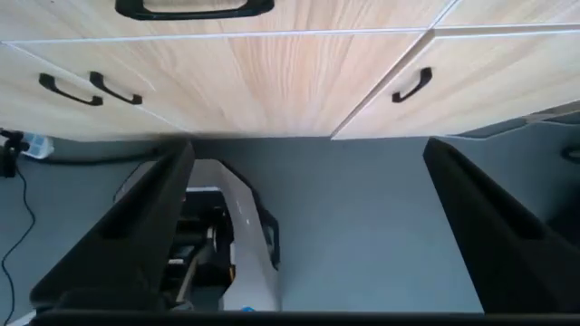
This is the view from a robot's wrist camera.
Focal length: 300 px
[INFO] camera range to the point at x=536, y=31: 303 mm.
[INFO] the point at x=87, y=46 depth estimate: 282 mm.
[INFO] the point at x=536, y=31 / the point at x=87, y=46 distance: 451 mm.
